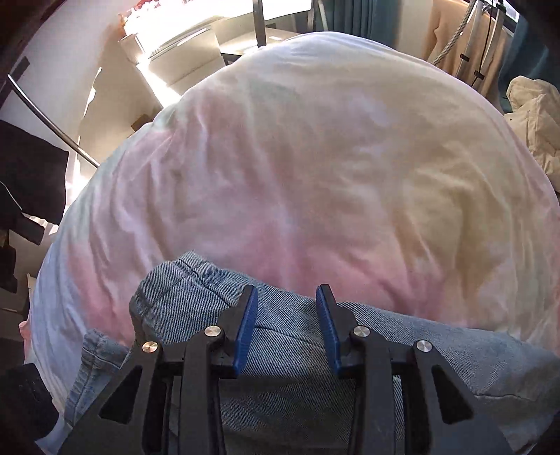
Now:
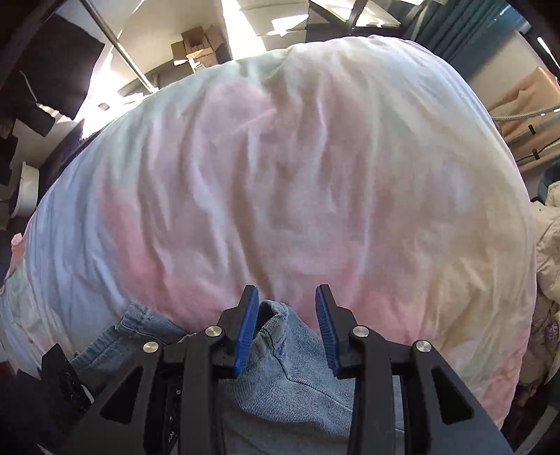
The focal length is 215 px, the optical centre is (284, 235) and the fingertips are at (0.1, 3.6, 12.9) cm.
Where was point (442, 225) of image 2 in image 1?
[368, 147]
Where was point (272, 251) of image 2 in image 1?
[181, 245]
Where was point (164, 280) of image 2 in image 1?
[114, 308]
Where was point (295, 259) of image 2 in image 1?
[205, 246]
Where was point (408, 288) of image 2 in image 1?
[361, 229]
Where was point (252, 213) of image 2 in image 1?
[161, 220]
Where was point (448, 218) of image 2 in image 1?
[371, 138]
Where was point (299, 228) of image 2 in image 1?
[199, 214]
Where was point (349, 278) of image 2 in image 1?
[276, 245]
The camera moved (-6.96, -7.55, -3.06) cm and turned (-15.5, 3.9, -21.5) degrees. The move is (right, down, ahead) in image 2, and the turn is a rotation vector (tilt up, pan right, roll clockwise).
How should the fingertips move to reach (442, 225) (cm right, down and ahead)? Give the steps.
Match in image 1: (368, 147)
Lens distortion: large, but it has little effect on this depth
Corrected for the turn = (368, 147) rotated by (15.5, -3.9, 21.5) degrees = (402, 116)
Parallax in y = 116 - 225 = -109 px
Pixels from centre = 116 - 235 = -119 px
Depth = (focal length * move down - pixels from centre * move ahead) / parallax = (215 * (-7.55) - (-119) * (-3.06)) / (-109) = (-1623.25 - 364.14) / (-109) = -1987.39 / (-109) = 18.2 cm
Right of the camera: about 16.6 cm
Down from the camera: about -1.1 cm
From the fingertips = (right, down, depth) - fingertips = (16.6, -1.1, 18.2) - (0.1, 3.6, 12.9) = (16.5, -4.7, 5.3) cm
Would the fingertips close on that exact spot? no
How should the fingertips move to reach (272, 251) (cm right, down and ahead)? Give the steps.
Match in image 1: (181, 245)
Lens distortion: small
Corrected for the turn = (181, 245) rotated by (15.5, -3.9, 21.5) degrees = (172, 141)
Parallax in y = 141 - 251 = -110 px
Pixels from centre = 141 - 235 = -94 px
Depth = (focal length * move down - pixels from centre * move ahead) / parallax = (215 * (-7.55) - (-94) * (-3.06)) / (-110) = (-1623.25 - 287.64) / (-110) = -1910.89 / (-110) = 17.4 cm
Right of the camera = (x - centre x) * depth / focal length = (272 - 284) * 17.4 / 215 = -1.0 cm
Down from the camera = (y - centre y) * depth / focal length = (251 - 235) * 17.4 / 215 = 1.3 cm
From the fingertips = (right, down, depth) - fingertips = (-1.0, 1.3, 17.4) - (0.1, 3.6, 12.9) = (-1.1, -2.3, 4.5) cm
Would the fingertips close on that exact spot? no
